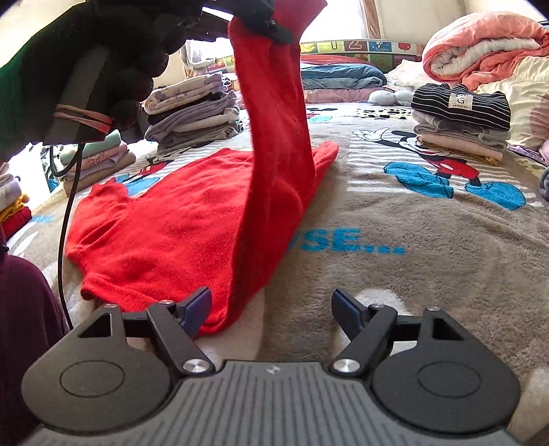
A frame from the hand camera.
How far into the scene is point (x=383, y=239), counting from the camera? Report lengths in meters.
0.203 m
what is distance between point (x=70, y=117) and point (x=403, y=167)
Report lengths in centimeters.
38.2 cm
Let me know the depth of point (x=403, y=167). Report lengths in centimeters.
32.8 cm
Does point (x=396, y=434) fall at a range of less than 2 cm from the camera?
No
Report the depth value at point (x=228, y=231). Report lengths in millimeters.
242 mm
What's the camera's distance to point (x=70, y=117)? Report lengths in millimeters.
99 mm
